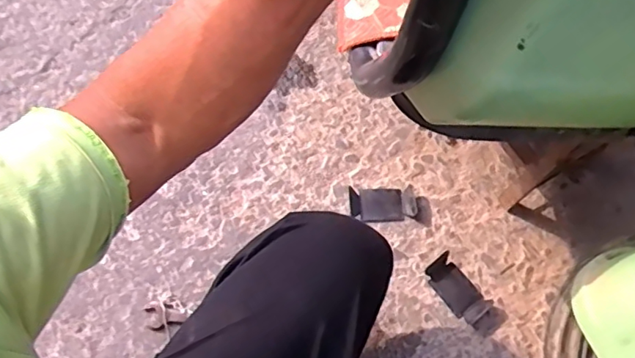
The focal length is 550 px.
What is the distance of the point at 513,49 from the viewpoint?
0.372 meters

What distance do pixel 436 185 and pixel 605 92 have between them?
59.2 centimetres

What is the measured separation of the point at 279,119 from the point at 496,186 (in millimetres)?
414

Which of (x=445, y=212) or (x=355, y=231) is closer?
(x=355, y=231)

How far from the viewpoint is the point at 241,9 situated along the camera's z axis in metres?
0.334

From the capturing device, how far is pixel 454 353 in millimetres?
869

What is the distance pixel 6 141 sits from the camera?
309mm

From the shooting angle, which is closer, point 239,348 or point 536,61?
point 536,61

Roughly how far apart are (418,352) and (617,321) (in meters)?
0.457

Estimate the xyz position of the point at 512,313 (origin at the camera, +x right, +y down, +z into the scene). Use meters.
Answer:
(0.319, 0.220, 0.894)

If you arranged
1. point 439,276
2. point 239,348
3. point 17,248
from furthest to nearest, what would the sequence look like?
point 439,276 > point 239,348 > point 17,248

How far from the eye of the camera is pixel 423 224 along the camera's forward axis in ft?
3.121

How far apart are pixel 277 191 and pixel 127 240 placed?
0.263m

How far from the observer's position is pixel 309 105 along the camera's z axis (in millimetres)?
1031

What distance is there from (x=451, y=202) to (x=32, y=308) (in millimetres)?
782

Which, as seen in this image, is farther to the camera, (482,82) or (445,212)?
(445,212)

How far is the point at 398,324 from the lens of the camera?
0.886 m

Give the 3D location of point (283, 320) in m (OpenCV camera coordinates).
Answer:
(-0.036, 0.149, 0.578)

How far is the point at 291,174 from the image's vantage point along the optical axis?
3.206ft

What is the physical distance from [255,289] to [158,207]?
39.3 centimetres

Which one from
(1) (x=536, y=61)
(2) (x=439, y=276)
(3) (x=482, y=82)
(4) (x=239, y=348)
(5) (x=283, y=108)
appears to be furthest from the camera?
(5) (x=283, y=108)

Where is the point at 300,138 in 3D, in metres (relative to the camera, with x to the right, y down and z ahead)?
(-0.032, -0.075, 1.003)

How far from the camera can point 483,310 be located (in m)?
0.873
